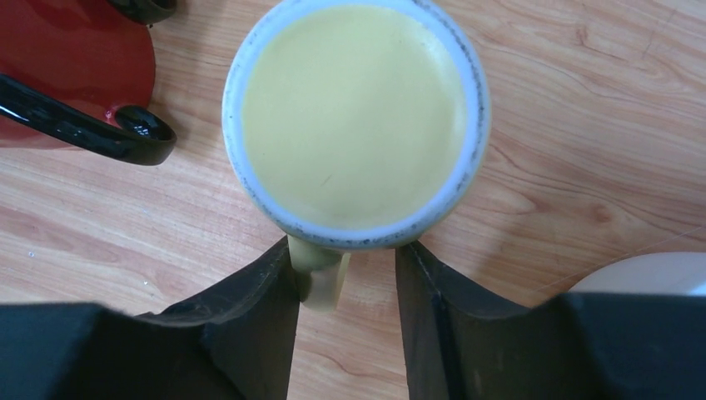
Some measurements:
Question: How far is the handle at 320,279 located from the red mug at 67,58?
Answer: Roughly 12.6 centimeters in a straight line.

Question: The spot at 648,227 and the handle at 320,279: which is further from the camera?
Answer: The spot at 648,227 is further.

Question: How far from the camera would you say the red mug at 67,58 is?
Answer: 13.2 centimeters from the camera.

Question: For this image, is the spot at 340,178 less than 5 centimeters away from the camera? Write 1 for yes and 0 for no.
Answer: 0

